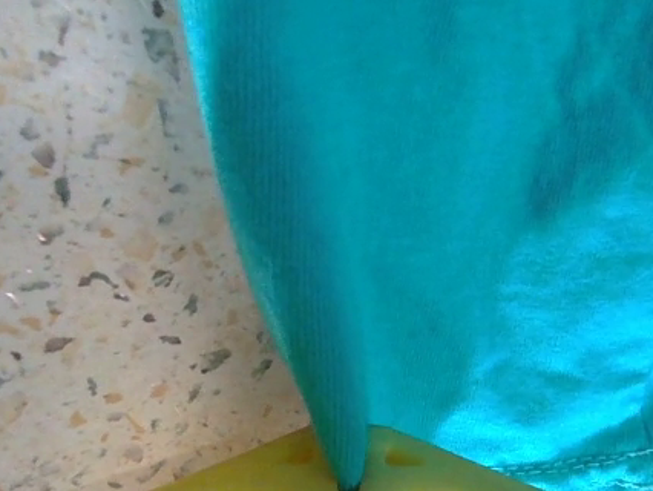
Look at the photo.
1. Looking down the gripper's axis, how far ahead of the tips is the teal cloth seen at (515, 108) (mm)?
It's 20 millimetres.
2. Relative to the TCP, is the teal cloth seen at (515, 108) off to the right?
Yes.
